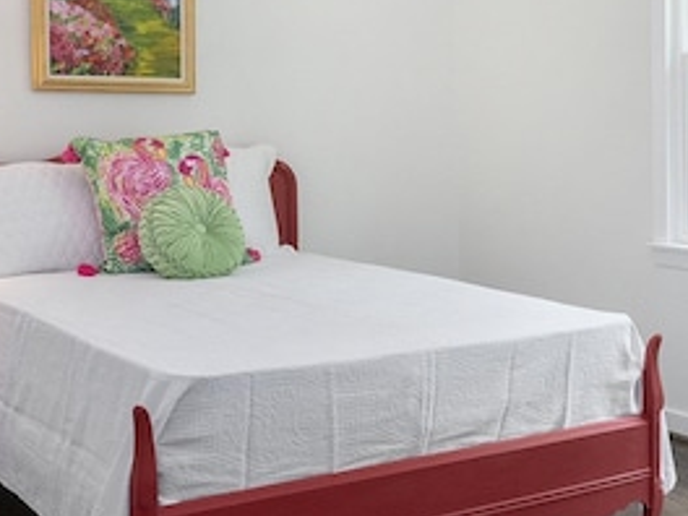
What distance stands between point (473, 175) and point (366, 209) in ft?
1.74

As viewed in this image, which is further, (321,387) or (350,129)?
(350,129)

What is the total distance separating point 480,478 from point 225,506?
68 cm

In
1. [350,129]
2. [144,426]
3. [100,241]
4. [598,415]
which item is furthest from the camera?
[350,129]

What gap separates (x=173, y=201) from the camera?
419 cm

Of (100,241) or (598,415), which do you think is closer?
(598,415)

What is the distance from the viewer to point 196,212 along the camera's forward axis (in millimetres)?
4215

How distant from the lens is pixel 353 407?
9.26ft

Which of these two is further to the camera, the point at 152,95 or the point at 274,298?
the point at 152,95

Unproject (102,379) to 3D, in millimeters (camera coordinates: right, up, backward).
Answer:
(-559, -281, -2904)

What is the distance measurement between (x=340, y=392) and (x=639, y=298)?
2189 mm

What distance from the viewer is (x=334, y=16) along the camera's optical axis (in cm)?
531

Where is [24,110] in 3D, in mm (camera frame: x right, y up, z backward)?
(-1191, 553, -4661)

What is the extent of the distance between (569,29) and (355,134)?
1.06m

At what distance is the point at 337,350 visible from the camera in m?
2.92

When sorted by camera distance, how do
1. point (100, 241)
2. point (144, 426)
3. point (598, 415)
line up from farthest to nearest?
point (100, 241) > point (598, 415) > point (144, 426)

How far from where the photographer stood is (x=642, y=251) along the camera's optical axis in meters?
4.63

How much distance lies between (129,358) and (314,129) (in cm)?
261

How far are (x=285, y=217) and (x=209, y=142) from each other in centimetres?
68

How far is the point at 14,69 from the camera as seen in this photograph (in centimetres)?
463

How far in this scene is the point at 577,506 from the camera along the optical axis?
3183 mm

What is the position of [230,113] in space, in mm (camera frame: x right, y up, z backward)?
(-466, 599, -5098)

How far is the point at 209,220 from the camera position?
13.9ft
